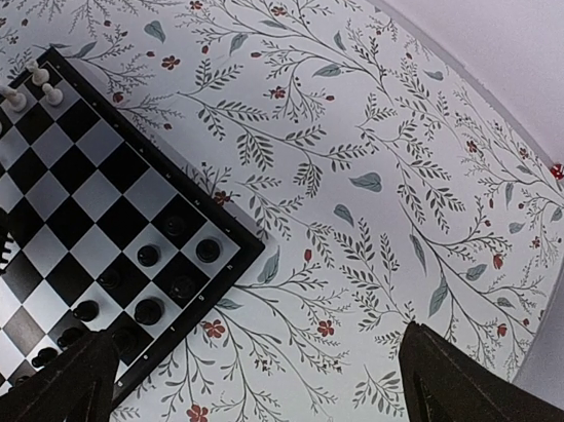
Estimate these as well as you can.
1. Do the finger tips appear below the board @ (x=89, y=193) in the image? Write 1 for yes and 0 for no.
1.
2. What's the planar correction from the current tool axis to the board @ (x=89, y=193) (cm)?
To center the board @ (x=89, y=193) on the tool axis, the gripper moves 13.0 cm to the left and 3.8 cm down.
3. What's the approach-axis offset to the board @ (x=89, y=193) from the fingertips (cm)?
Projected onto the approach axis, the distance from the fingertips to the board comes to 16.5 cm.
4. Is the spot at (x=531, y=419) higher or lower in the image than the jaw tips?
In the image, the spot at (x=531, y=419) appears lower than the jaw tips.
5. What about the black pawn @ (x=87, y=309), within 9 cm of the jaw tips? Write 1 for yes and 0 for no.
0
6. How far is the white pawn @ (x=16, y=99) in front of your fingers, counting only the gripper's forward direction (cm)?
Looking down the gripper's axis, the fingertips are behind the white pawn @ (x=16, y=99) by 20.5 cm.
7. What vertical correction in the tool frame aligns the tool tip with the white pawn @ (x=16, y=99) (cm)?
The up/down move of the end effector in its own frame that lines it up with the white pawn @ (x=16, y=99) is 3.6 cm up.
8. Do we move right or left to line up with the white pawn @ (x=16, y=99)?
From the hand's current position, the white pawn @ (x=16, y=99) is to the left.
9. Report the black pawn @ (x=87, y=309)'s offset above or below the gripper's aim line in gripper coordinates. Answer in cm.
The up/down offset of the black pawn @ (x=87, y=309) from the tool axis, in gripper coordinates, is 10.1 cm down.
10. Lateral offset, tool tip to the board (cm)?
Seen from the wrist camera, the board is offset from the fingertips by 13.0 cm to the left.
